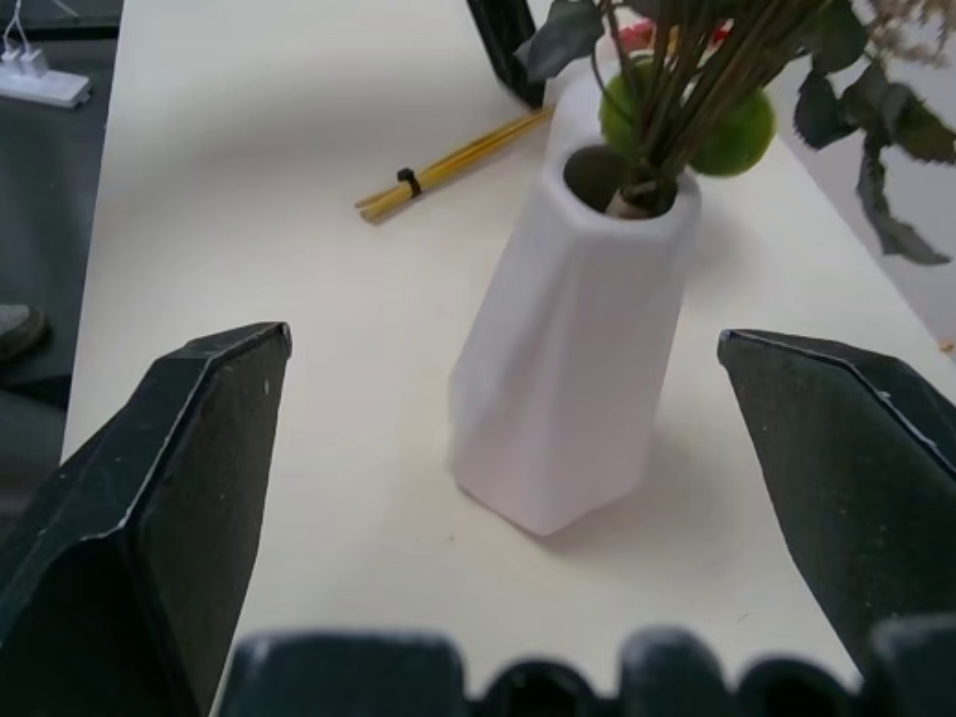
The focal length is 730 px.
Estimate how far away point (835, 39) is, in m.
0.152
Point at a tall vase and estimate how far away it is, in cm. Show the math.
Pixel: (557, 375)
Edges: (493, 278), (670, 348)
Size in the image = sqrt((670 - 493)^2 + (348 - 278)^2) = 190 px
True size ≈ 5.7 cm
Distance from the camera = focal length * true size / size in the image = 730 * 5.7 / 190 = 21.9 cm
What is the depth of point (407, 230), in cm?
37.7
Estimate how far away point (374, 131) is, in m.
0.424
